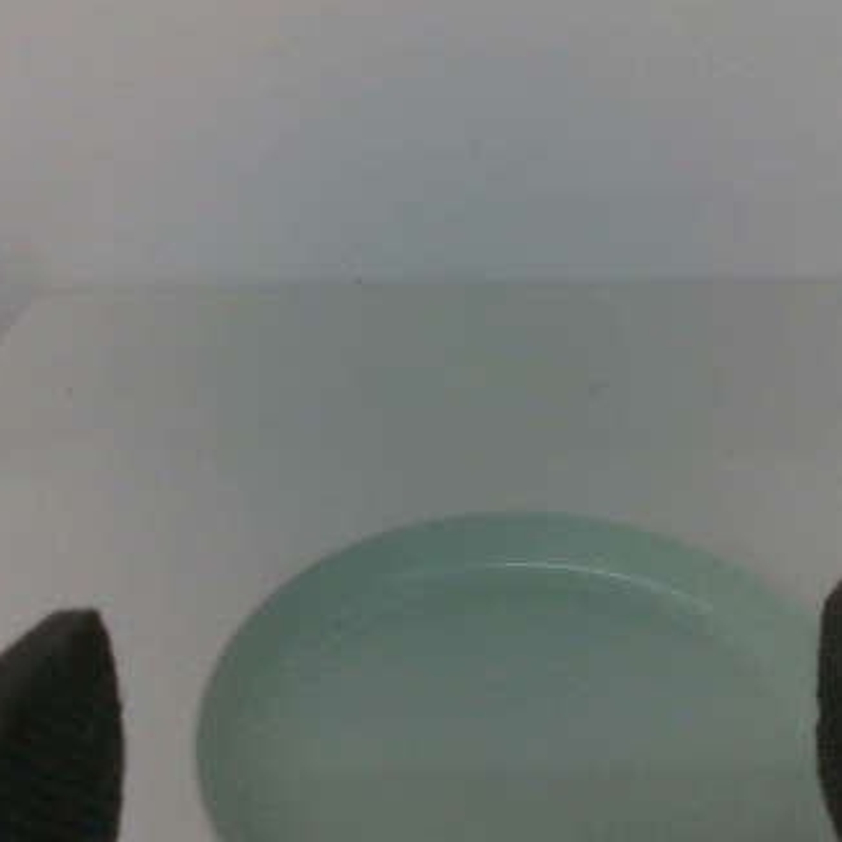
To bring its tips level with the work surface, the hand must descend 16.7 cm.
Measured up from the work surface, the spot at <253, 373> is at 0.0 cm.
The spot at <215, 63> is 12.5 cm above the work surface.
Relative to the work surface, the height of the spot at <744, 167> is 6.8 cm.
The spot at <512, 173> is 6.6 cm above the work surface.
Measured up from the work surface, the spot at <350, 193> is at 5.6 cm.
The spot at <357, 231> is 3.3 cm above the work surface.
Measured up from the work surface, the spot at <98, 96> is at 10.9 cm.
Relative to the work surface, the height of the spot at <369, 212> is 4.5 cm.
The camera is 24.6 cm above the work surface.
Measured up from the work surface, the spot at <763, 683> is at 0.0 cm.
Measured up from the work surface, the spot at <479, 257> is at 1.8 cm.
